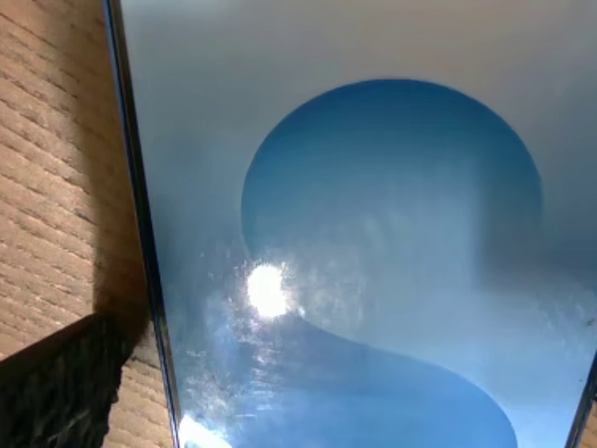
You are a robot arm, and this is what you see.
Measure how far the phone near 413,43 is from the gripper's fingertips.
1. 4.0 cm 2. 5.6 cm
2
